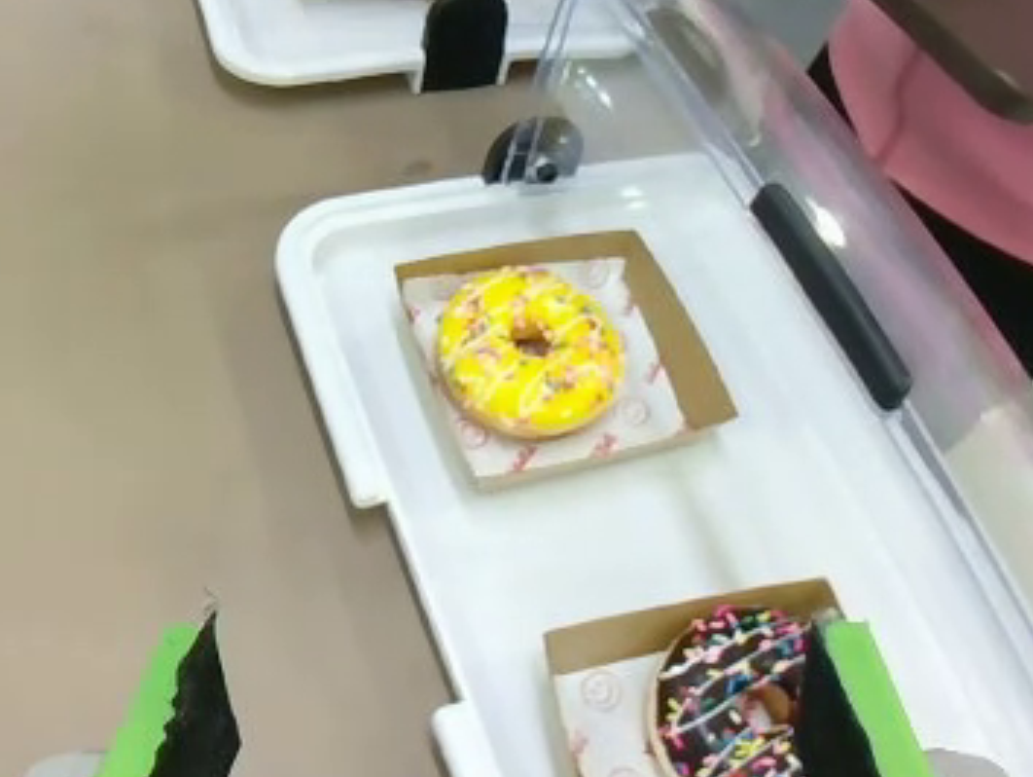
| the yellow donut at (532, 360) span across | 0.094 m |
| Euclidean the yellow donut at (532, 360)–the sprinkled donut at (728, 693) | 0.184 m |
| closer one (the sprinkled donut at (728, 693), the yellow donut at (532, 360)) | the sprinkled donut |
